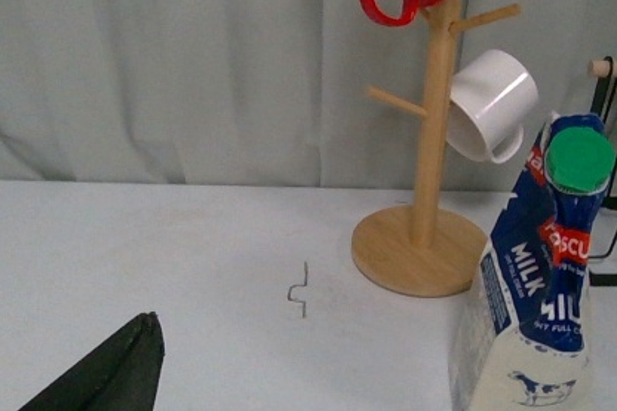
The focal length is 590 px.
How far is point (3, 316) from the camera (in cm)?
47.0
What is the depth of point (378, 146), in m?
0.594
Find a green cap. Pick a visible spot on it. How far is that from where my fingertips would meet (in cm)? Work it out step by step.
Where the fingertips would meet: at (391, 320), depth ≈ 10.2 cm
Green cap: at (582, 156), depth ≈ 27.6 cm
Ahead = object depth - fingertip depth = 27.6 - 10.2 = 17.4 cm
Right of the fingertips ≈ 10.4 cm
Down from the fingertips ≈ -3.9 cm
Straight-line distance = √(ahead² + right² + down²) = √(17.4² + 10.4² + (-3.9)²) = 20.6 cm
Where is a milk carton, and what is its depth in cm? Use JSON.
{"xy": [519, 364], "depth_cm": 31.3}
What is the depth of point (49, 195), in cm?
62.4
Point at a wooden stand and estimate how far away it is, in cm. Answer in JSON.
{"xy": [420, 251], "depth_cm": 52.4}
